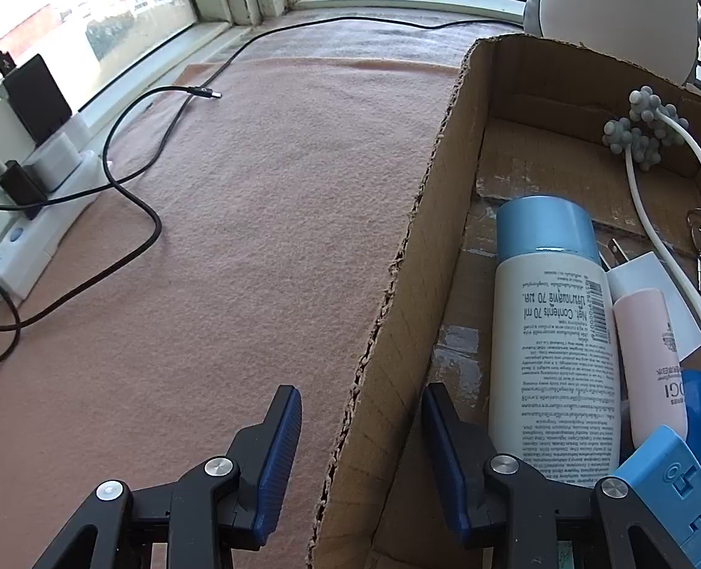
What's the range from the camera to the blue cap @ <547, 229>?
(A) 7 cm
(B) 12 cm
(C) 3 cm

B

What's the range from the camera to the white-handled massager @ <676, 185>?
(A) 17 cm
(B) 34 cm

A

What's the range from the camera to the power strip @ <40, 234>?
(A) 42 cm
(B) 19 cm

B

